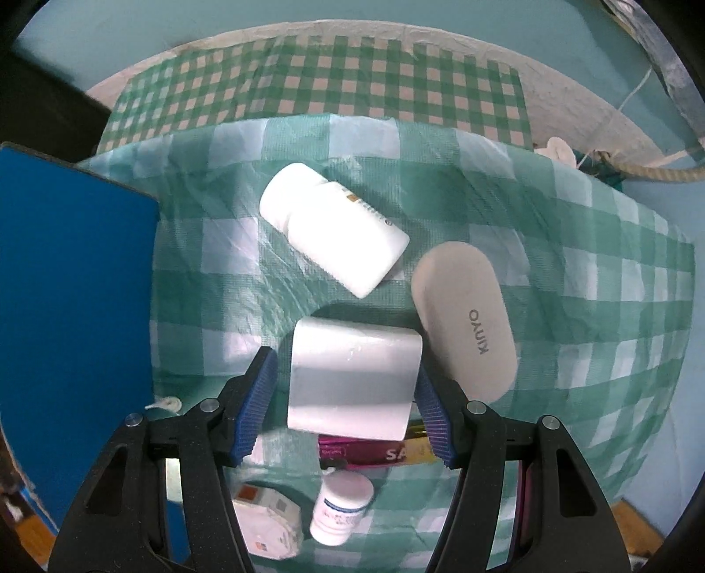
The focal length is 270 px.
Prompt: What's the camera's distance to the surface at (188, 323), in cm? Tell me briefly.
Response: Close to 13.2 cm.

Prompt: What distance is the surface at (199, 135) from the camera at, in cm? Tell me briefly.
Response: 12.8 cm or so.

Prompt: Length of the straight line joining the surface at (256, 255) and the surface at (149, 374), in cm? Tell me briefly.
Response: Around 10.4 cm, point to point.

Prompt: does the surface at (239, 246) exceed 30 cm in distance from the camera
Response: no

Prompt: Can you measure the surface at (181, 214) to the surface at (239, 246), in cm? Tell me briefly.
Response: Approximately 4.4 cm.

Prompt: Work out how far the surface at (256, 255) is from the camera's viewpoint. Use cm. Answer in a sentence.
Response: The surface at (256, 255) sits about 12.8 cm away.

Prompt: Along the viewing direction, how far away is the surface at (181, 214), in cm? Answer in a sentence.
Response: The camera is 13.0 cm from the surface at (181, 214).

